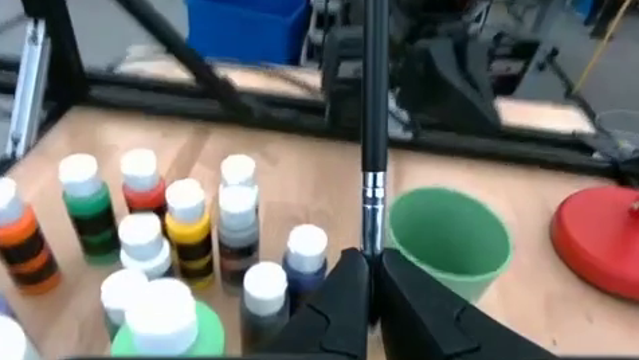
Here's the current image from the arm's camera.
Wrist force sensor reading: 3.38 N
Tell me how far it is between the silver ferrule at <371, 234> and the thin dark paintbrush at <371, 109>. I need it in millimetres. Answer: Looks like 30 millimeters.
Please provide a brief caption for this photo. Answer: Robot workspace with assorted art supplies
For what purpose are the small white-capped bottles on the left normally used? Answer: They are normally used to store and dispense paint.
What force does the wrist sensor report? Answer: The wrist sensor reports a force of 3.38 N.
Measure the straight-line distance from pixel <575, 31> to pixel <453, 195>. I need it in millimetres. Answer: I get 3846 millimeters.
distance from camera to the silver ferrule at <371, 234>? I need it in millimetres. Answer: 103 millimeters, roughly.
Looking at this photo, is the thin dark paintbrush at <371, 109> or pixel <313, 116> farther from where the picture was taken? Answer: It would be pixel <313, 116>.
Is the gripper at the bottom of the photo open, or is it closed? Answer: The gripper is closed, with its fingers pinched together.
